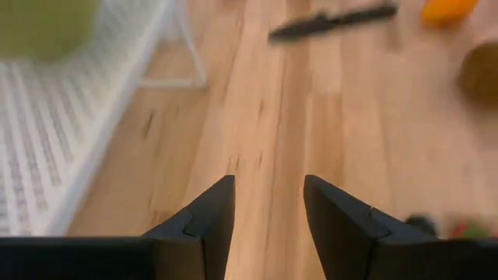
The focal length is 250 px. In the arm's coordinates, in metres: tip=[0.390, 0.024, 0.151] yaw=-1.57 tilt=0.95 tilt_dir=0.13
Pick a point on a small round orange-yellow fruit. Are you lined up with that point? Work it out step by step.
Small round orange-yellow fruit: at (445, 12)
Spot straight below the gripper: (290, 254)
Offset right in the image ~ 0.241 m
Offset up in the image ~ 0.300 m
Image right, in the arm's axes = (cos(yaw), sin(yaw)) = (cos(-1.57), sin(-1.57)) = (0.001, -1.000)
Image up, in the arm's axes = (-sin(yaw), cos(yaw)) = (1.000, 0.001)
Move = offset right * image right + offset up * image up = 0.241 * (0.001, -1.000) + 0.300 * (1.000, 0.001) = (0.300, -0.241) m
New position = tip + move = (0.390, 0.024) + (0.300, -0.241) = (0.690, -0.217) m
Distance to move = sqrt(0.300**2 + (-0.241)**2) = 0.385 m
Lined up (within 0.02 m)? 0.385 >= 0.02, so no
